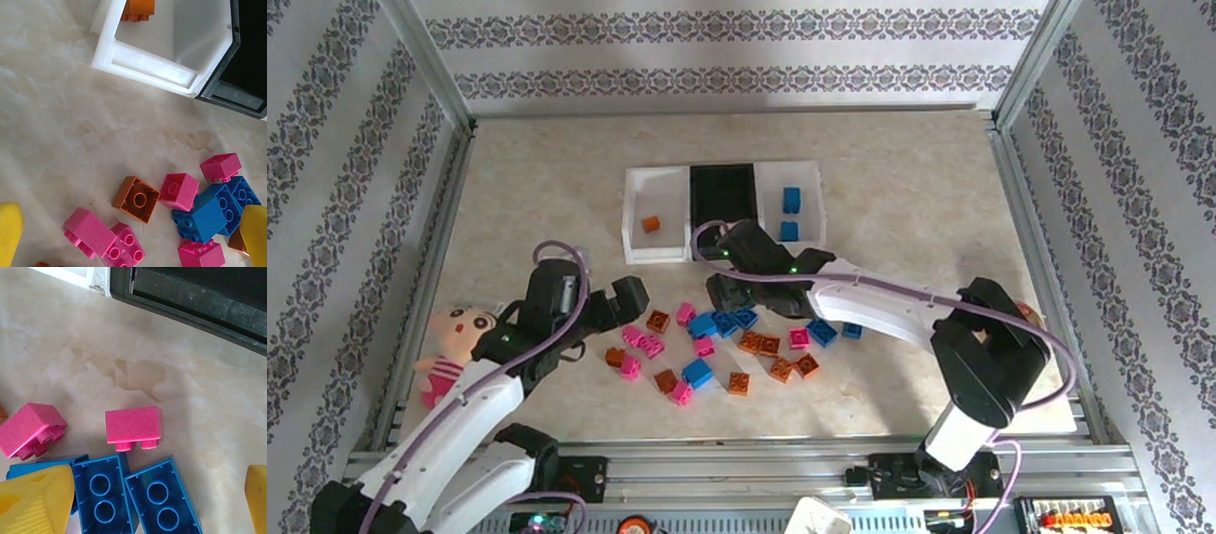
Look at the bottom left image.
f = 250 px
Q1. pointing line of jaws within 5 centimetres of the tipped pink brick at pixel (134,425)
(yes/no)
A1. yes

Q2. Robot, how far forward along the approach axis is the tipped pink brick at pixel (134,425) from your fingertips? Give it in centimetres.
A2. ~5.5 centimetres

